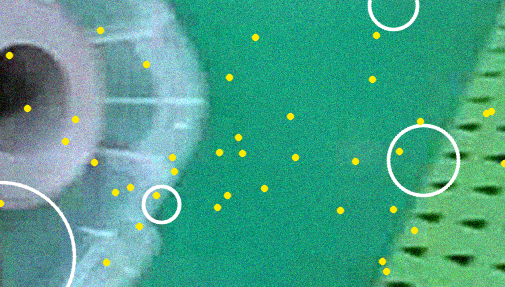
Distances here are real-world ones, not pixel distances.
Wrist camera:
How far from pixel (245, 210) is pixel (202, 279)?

Estimated: 0.07 m.

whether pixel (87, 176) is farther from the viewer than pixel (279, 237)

no

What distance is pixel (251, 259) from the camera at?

Pixel (251, 259) sits about 0.57 m away.

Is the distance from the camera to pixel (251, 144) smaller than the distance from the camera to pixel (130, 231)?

no

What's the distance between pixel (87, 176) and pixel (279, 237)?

Straight line: 0.33 m.

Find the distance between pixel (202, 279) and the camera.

Around 0.52 m.

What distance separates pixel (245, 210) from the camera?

Pixel (245, 210) sits about 0.56 m away.

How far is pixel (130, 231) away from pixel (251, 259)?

The distance is about 0.31 m.

